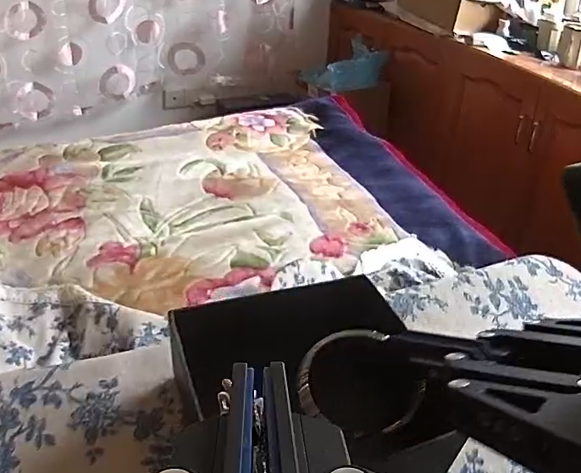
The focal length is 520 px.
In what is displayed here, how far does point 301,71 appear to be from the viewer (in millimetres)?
2214

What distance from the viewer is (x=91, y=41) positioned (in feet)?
5.855

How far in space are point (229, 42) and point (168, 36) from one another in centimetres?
25.5

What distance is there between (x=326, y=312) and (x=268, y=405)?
0.223 m

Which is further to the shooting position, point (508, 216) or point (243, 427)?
point (508, 216)

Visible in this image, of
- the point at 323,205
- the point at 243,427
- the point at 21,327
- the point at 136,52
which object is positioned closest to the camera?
the point at 243,427

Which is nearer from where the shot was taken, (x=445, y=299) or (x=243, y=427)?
(x=243, y=427)

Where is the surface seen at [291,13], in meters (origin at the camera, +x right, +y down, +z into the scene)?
(0.015, -0.942, 2.063)

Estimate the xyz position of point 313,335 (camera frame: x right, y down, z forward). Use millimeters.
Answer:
(15, 62, 326)

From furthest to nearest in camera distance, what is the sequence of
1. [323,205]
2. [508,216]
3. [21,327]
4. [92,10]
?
[92,10]
[508,216]
[323,205]
[21,327]

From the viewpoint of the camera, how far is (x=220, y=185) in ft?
3.692

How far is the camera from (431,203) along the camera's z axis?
111.6 cm

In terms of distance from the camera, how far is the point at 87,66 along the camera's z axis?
1826mm

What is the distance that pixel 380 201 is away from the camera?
1.131 m

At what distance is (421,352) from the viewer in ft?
0.772

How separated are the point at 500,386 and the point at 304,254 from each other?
2.450 ft

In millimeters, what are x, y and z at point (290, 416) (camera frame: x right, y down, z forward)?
(0, 34, 96)

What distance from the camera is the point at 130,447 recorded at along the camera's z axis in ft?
0.890

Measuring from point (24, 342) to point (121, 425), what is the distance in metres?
0.471

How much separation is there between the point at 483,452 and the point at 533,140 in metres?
1.348

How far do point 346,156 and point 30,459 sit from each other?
1.127 metres

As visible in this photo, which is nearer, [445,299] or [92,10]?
[445,299]

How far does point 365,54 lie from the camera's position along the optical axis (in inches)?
75.45
